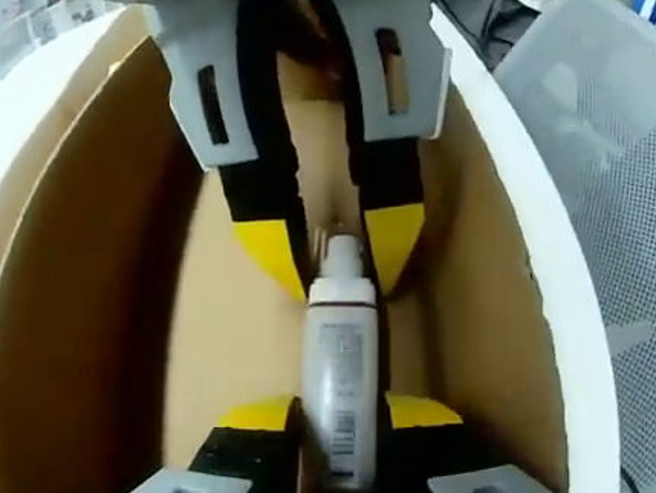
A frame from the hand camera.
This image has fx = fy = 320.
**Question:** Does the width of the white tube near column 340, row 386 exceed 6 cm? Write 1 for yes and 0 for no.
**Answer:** 0

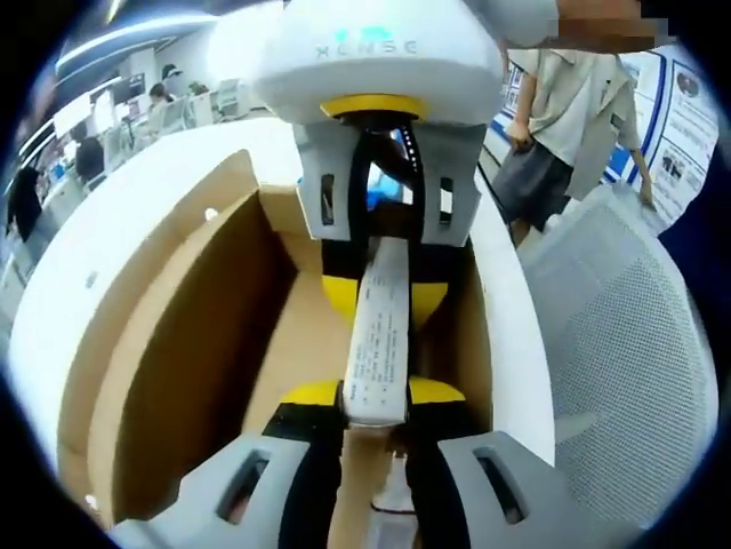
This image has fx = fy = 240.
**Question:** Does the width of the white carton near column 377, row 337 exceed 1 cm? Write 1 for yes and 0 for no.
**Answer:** 1

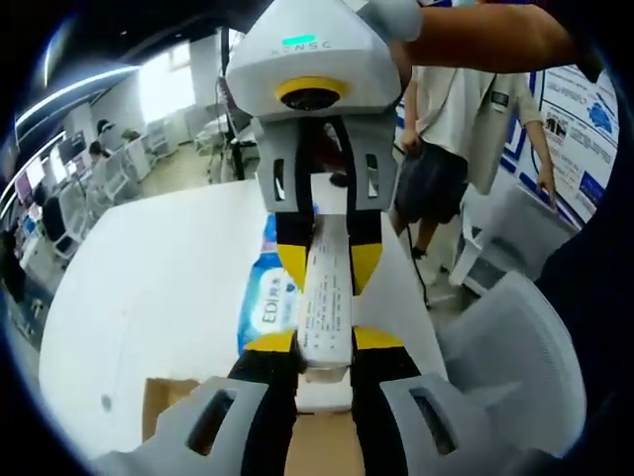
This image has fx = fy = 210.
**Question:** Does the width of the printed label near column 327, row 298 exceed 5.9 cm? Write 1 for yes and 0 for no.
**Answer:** 0

